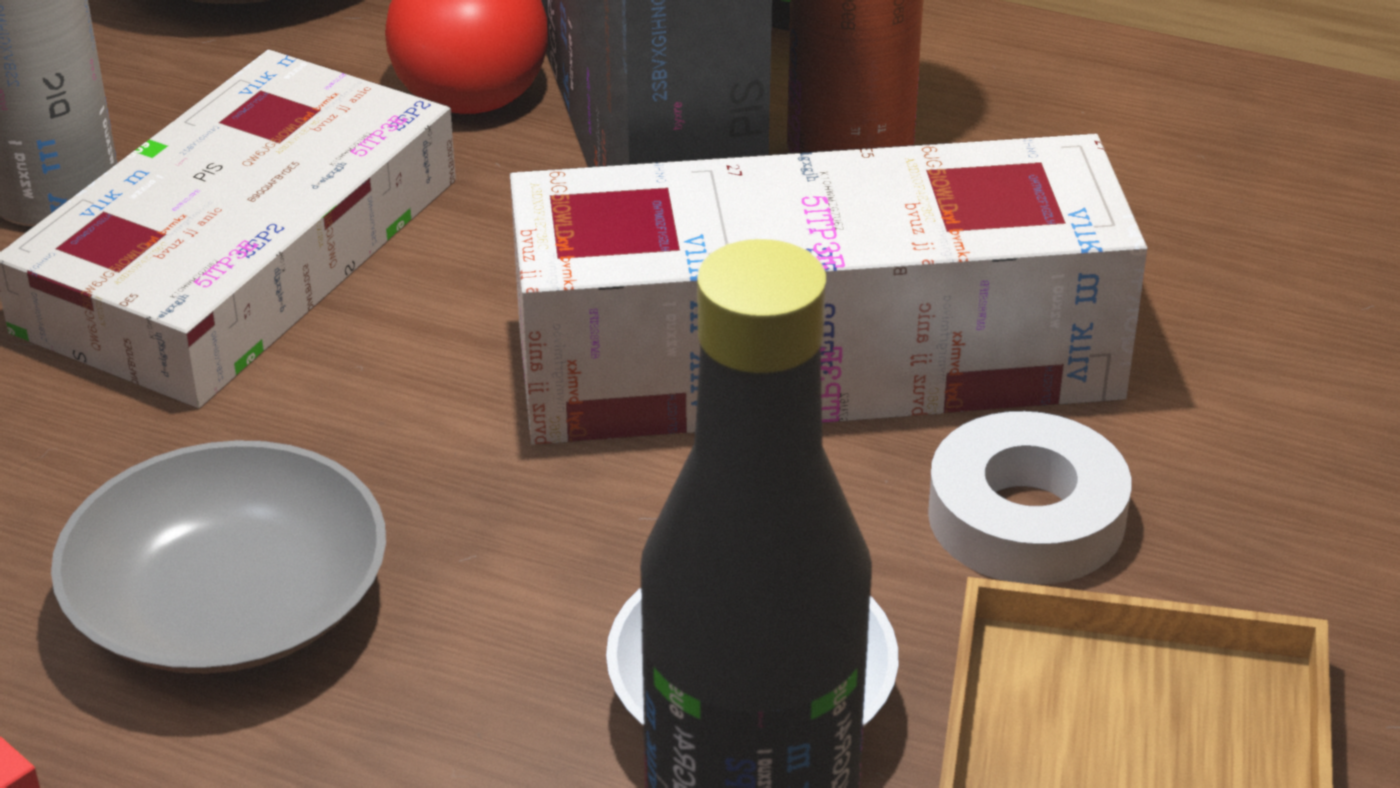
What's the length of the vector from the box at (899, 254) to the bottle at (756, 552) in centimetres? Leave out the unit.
27
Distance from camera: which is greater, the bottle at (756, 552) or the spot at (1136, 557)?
spot at (1136, 557)
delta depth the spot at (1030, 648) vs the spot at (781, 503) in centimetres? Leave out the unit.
20
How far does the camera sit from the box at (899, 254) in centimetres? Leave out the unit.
85
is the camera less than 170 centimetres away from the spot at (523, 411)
Yes.
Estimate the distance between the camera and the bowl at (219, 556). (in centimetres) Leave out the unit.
83
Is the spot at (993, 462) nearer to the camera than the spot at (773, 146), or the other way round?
spot at (993, 462)
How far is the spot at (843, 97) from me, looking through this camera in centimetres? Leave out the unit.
98
